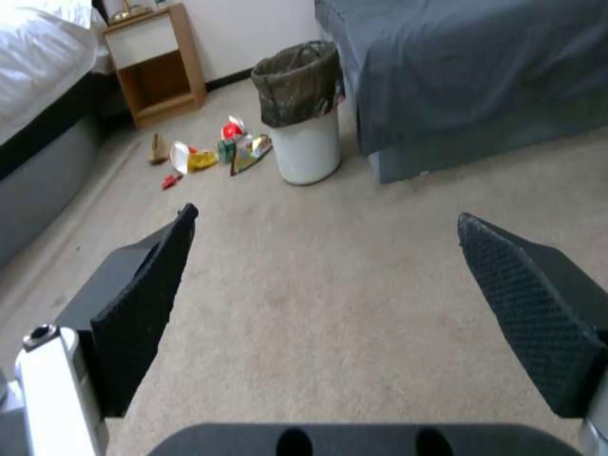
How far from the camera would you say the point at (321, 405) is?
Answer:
About 462 millimetres.
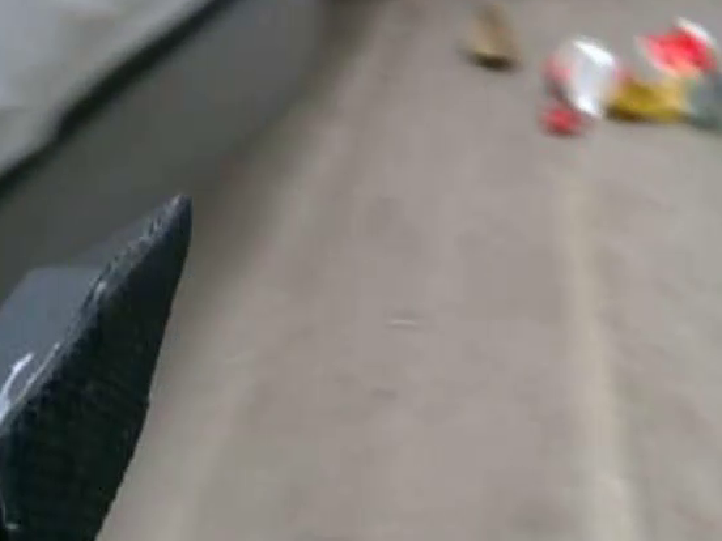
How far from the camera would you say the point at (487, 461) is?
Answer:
About 578 millimetres.
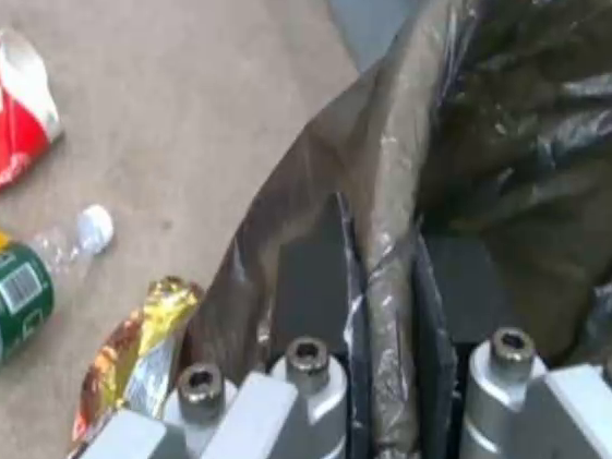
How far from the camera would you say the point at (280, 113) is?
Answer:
About 732 millimetres.
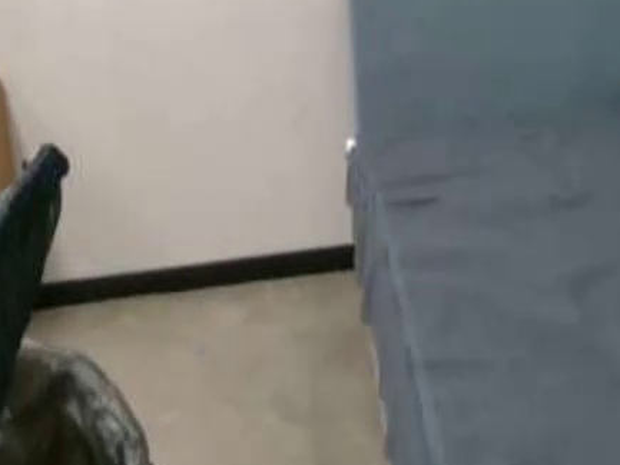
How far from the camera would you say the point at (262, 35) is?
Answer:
About 1560 millimetres.
